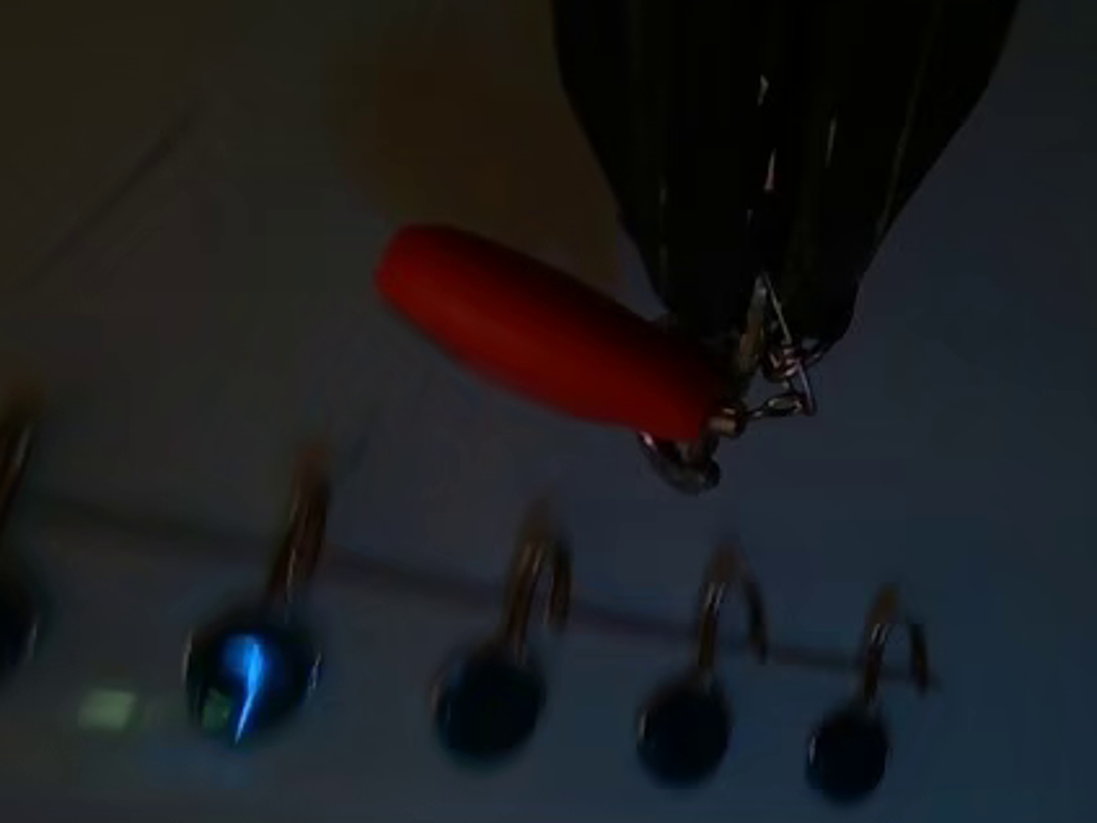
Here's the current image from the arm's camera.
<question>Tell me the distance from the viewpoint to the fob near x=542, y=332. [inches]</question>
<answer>4.4 in</answer>
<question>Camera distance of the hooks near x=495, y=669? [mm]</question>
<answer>168 mm</answer>
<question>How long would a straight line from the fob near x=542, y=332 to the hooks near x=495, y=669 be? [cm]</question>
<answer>7.6 cm</answer>
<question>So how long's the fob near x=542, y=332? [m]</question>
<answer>0.043 m</answer>
